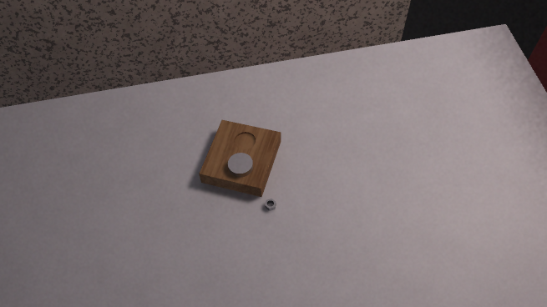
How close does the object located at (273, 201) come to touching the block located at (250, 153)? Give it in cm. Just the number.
1.0

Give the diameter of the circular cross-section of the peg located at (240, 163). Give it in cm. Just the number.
3.2

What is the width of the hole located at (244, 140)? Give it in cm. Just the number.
2.8

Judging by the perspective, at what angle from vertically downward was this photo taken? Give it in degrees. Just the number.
34

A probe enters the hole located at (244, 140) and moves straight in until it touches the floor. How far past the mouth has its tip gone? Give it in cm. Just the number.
0.3

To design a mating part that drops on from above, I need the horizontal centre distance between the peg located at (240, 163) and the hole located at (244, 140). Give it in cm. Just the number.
4.1

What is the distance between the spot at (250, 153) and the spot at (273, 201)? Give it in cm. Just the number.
7.2

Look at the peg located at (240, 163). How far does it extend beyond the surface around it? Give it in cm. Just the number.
0.9

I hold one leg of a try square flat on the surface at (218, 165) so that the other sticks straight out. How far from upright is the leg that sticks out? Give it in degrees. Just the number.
0

